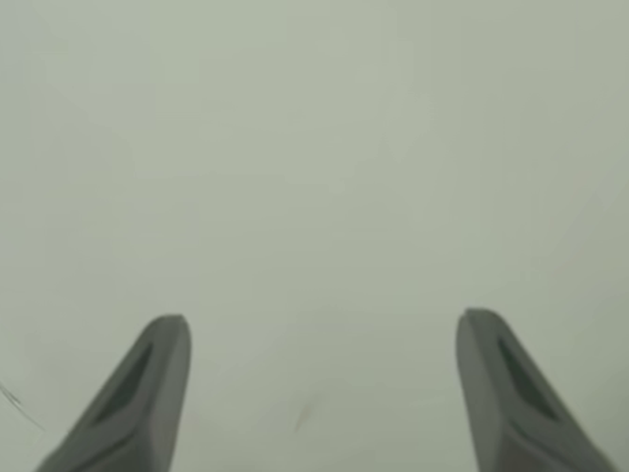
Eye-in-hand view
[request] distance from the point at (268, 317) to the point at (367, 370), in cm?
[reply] approximately 7.7 cm
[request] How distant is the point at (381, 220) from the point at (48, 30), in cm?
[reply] approximately 22.2 cm
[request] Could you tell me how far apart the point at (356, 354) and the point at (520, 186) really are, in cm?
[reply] approximately 15.5 cm
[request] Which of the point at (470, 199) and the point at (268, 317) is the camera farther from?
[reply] the point at (268, 317)
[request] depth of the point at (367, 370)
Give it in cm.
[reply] approximately 45.7 cm
